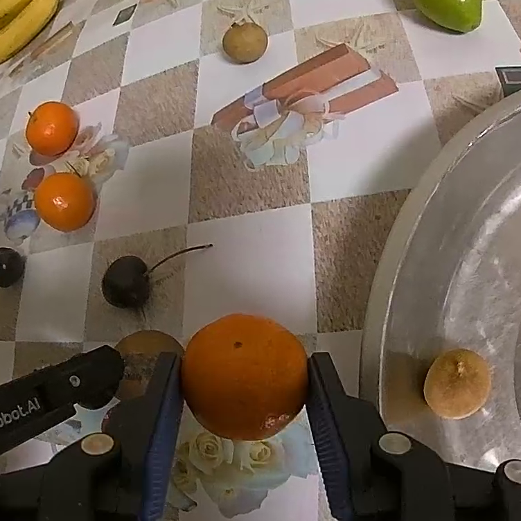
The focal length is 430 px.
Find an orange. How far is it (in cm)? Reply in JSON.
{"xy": [243, 368], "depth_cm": 10.7}
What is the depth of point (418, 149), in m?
0.185
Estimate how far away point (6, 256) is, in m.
0.259
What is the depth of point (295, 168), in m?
0.209
